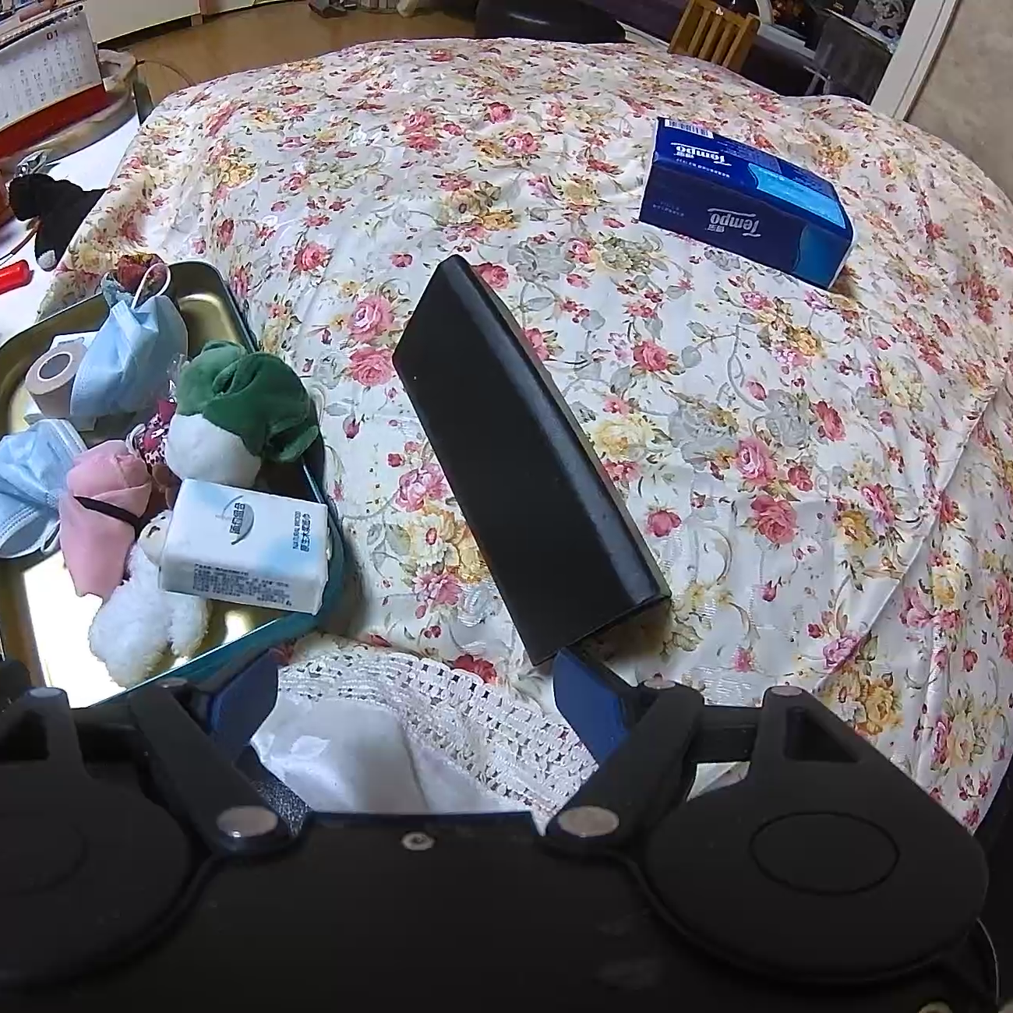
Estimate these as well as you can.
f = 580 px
How far is the floral bedspread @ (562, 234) located from the white plush bear @ (138, 616), in mm?
333 mm
Find the depth of the tissue pack. [mm]
234 mm
At what distance from the camera does the floral bedspread appear, in mm?
330 mm
which is nearer, the blue tissue box or the black oblong case
The black oblong case
Let me know the depth of the green-and-white plush. [mm]
268 mm
